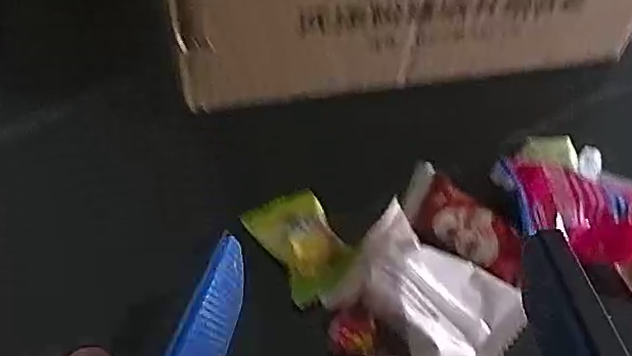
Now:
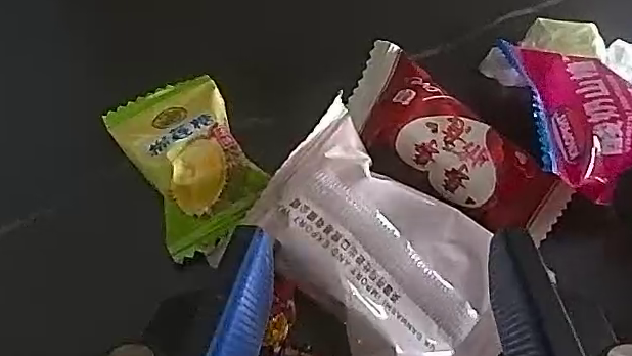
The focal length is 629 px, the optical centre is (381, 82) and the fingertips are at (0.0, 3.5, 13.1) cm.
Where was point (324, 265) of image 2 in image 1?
[394, 300]
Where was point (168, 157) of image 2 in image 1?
[290, 242]
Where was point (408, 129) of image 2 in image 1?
[441, 217]
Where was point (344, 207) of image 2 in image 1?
[404, 265]
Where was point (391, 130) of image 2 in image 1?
[430, 219]
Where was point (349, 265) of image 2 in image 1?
[409, 299]
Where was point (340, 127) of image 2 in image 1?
[396, 217]
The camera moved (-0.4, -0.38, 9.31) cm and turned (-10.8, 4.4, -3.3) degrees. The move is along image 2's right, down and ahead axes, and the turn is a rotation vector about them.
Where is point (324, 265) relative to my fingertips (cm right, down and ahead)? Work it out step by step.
In image 1: (394, 300)
Lens distortion: too large to triangulate
Depth: about 12.6 cm
Right of the camera = (x - centre x) * depth / focal length = (324 - 381) * 12.6 / 629 = -1.1 cm
Down from the camera = (y - centre y) * depth / focal length = (265 - 82) * 12.6 / 629 = 3.7 cm
From the fingertips = (right, down, depth) - fingertips = (-1.1, 3.7, 12.6) - (0.0, 3.5, 13.1) = (-1.1, 0.2, -0.5) cm
Between the fingers? yes
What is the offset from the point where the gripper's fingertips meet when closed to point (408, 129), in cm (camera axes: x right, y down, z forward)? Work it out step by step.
In image 1: (441, 217)
Lens distortion: too large to triangulate
Depth: about 15.4 cm
Right of the camera = (x - centre x) * depth / focal length = (408 - 381) * 15.4 / 629 = 0.7 cm
Down from the camera = (y - centre y) * depth / focal length = (129 - 82) * 15.4 / 629 = 1.2 cm
From the fingertips = (right, down, depth) - fingertips = (0.7, 1.2, 15.4) - (0.0, 3.5, 13.1) = (0.7, -2.3, 2.3) cm
Between the fingers? no
